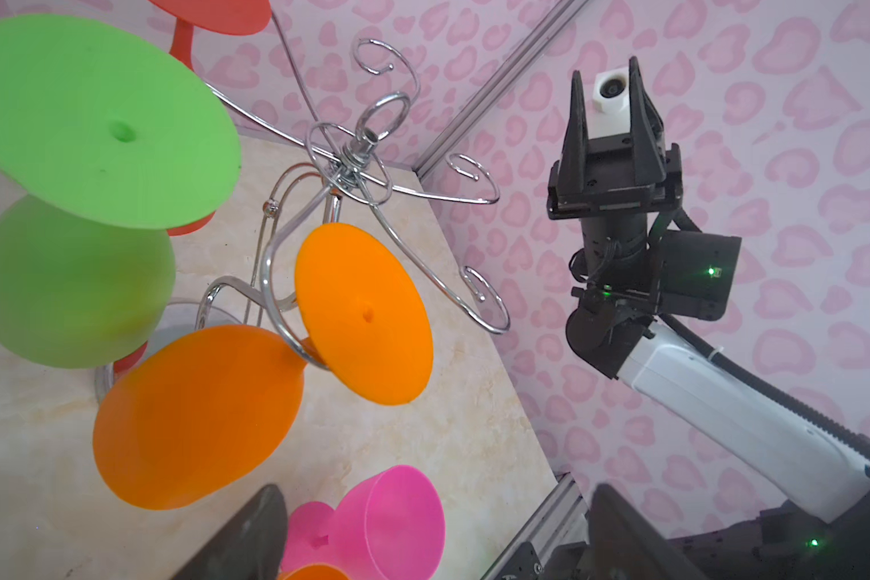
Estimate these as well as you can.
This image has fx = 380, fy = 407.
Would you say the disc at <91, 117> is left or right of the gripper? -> left
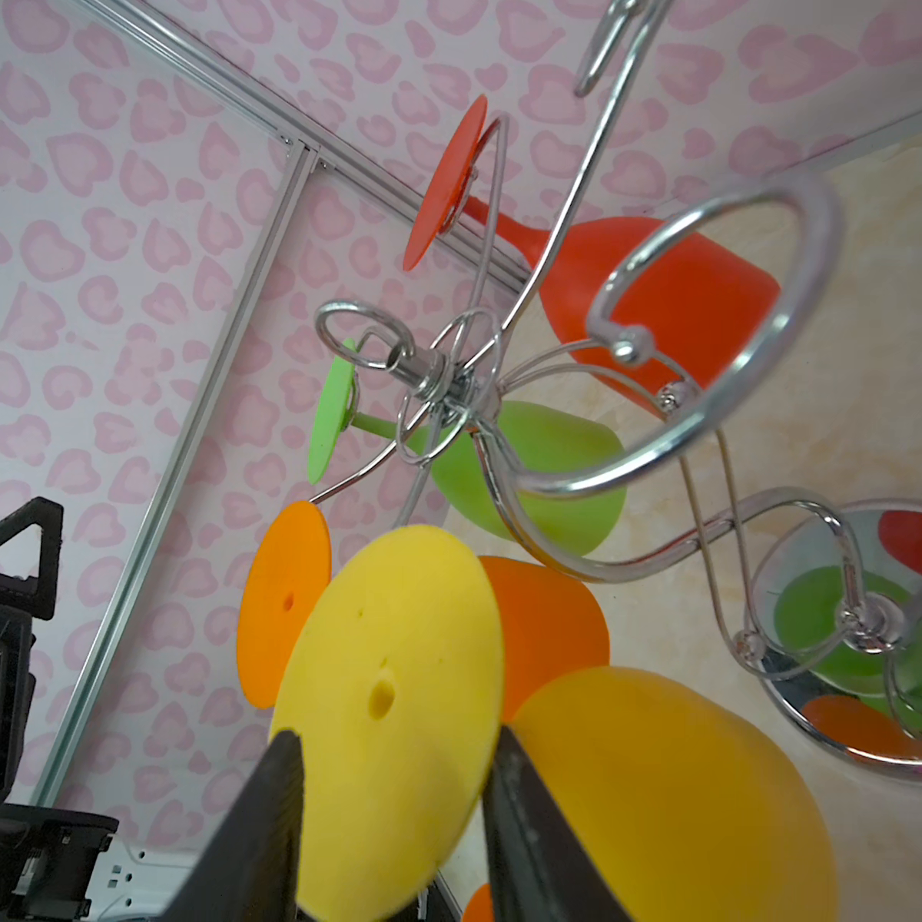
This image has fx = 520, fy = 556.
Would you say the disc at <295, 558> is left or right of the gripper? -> left
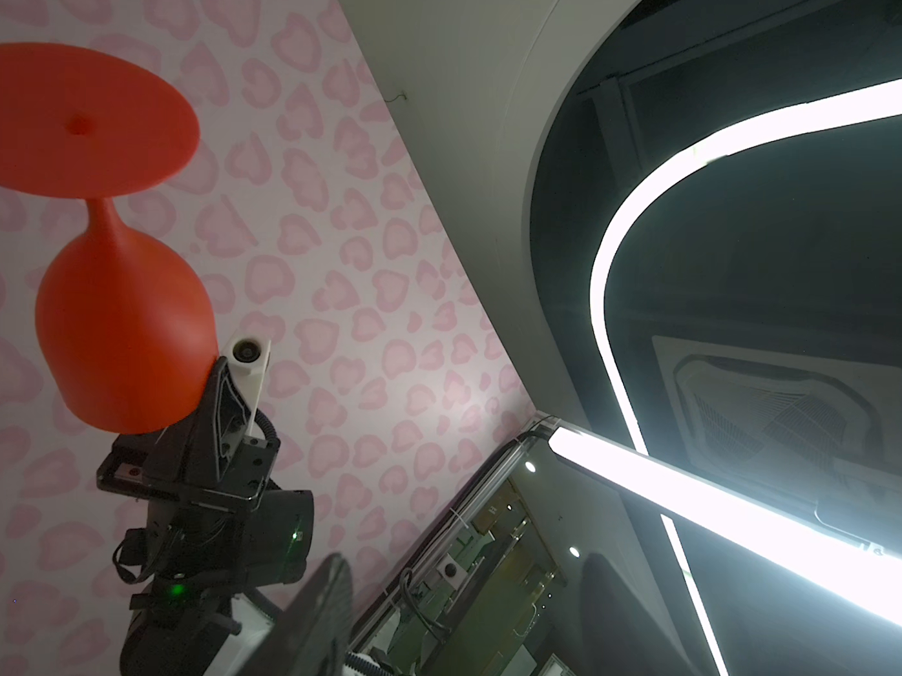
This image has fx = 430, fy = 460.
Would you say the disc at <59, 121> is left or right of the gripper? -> left
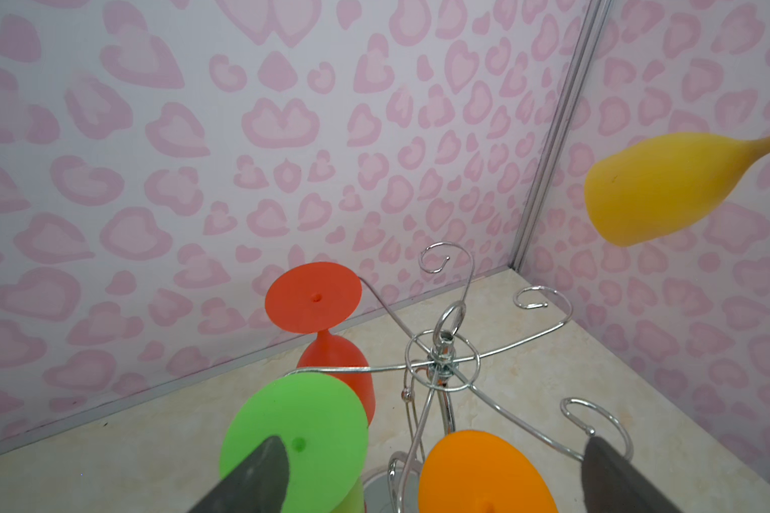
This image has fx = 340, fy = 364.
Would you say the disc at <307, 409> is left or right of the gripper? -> left
